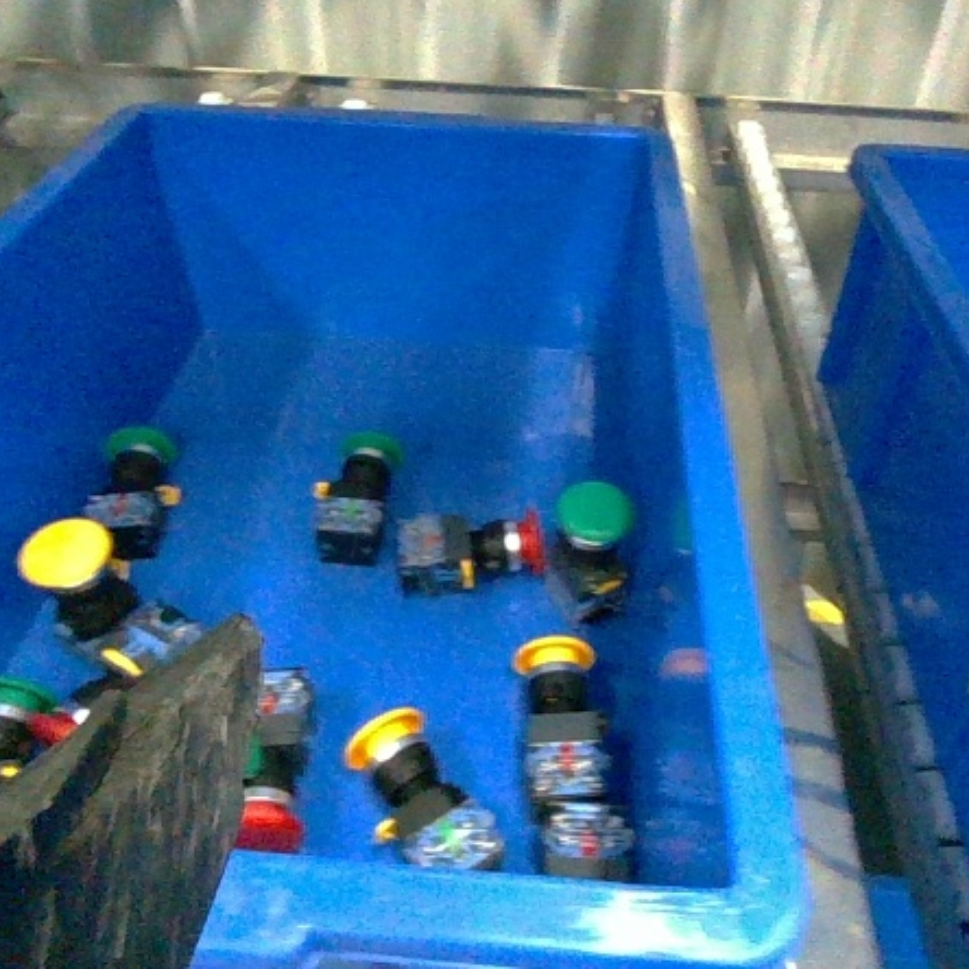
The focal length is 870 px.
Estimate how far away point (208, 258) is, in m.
0.634
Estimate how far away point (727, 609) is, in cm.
27.8
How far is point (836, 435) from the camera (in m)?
0.553
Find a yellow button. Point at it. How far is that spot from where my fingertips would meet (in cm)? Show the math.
Where the fingertips would meet: at (605, 642), depth ≈ 10.2 cm
Yellow button: at (66, 553), depth ≈ 40.9 cm
Ahead = object depth - fingertip depth = 40.9 - 10.2 = 30.7 cm
Right of the fingertips ≈ -22.7 cm
Down from the fingertips ≈ 2.3 cm
Total distance = sqrt(ahead^2 + right^2 + down^2) = sqrt(30.7^2 + (-22.7)^2 + 2.3^2) = 38.3 cm
